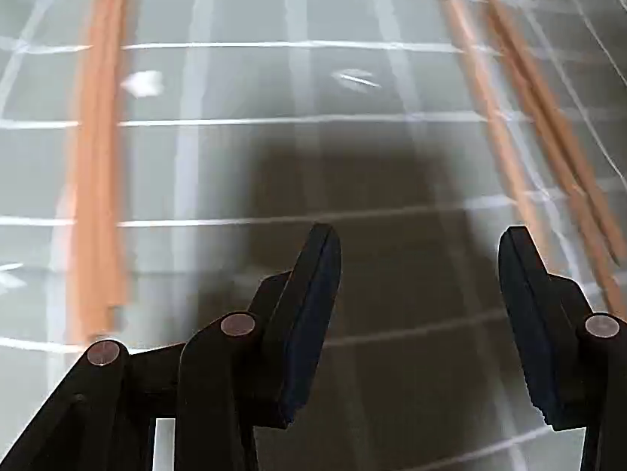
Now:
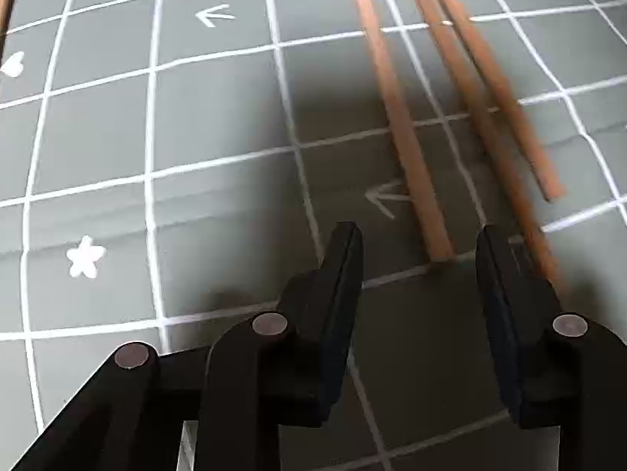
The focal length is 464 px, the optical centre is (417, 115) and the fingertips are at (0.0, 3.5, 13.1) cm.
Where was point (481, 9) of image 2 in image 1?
[563, 106]
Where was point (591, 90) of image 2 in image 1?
out of view
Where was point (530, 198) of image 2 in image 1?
[605, 258]
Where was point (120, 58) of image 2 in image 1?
[262, 102]
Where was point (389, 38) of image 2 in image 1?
[502, 125]
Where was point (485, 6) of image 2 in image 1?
[565, 104]
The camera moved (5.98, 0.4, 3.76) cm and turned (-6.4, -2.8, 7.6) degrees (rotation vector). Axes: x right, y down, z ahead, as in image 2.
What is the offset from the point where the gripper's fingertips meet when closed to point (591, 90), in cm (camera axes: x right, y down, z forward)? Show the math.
Same point in image 1: out of view, so can't triangulate
Estimated depth: about 17.6 cm
Right of the camera: about 7.0 cm
Down from the camera: about -1.0 cm
Offset = (right, down, depth) - fingertips = (7.0, -1.0, 17.6) - (0.0, 3.5, 13.1) = (7.0, -4.5, 4.5) cm
Would closing now pinch that exact spot? no
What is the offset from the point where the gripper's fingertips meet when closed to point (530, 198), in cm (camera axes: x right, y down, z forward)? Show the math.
Same point in image 1: (605, 258)
Lens distortion: too large to triangulate
Estimated depth: about 14.5 cm
Right of the camera = (x - centre x) * depth / focal length = (530 - 417) * 14.5 / 464 = 3.5 cm
Down from the camera = (y - centre y) * depth / focal length = (198 - 115) * 14.5 / 464 = 2.6 cm
Offset = (right, down, depth) - fingertips = (3.5, 2.6, 14.5) - (0.0, 3.5, 13.1) = (3.5, -0.9, 1.4) cm
Would closing now pinch that exact spot? no
